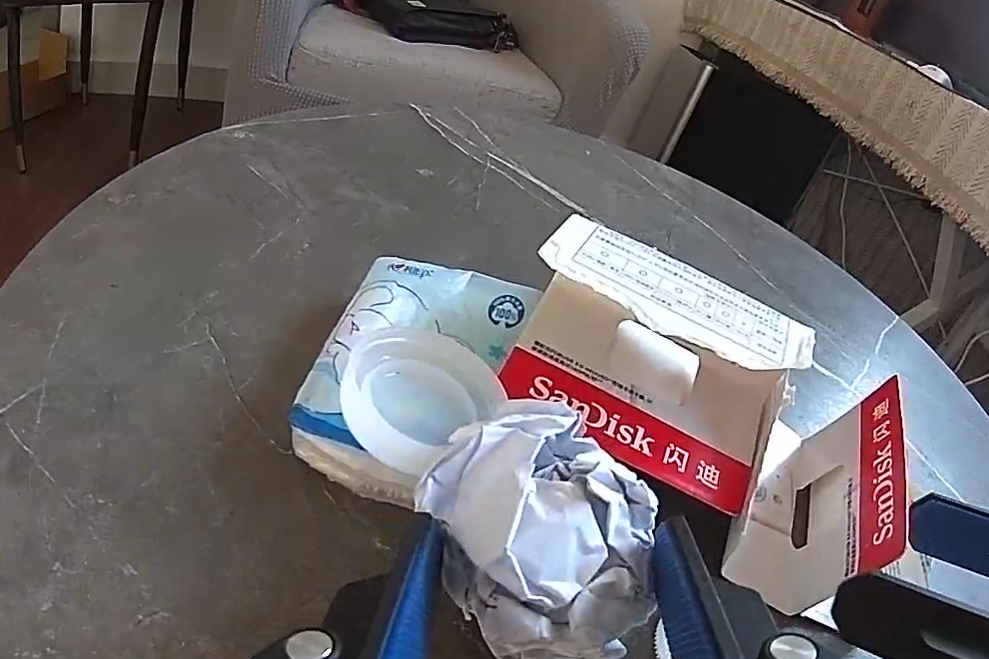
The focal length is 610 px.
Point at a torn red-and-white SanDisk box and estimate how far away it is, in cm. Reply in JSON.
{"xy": [654, 321], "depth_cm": 14.4}
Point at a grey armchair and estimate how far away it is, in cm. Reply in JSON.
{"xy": [300, 51], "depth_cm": 81.9}
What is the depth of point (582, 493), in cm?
11.6
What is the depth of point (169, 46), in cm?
119.5
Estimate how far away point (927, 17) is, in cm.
119.0
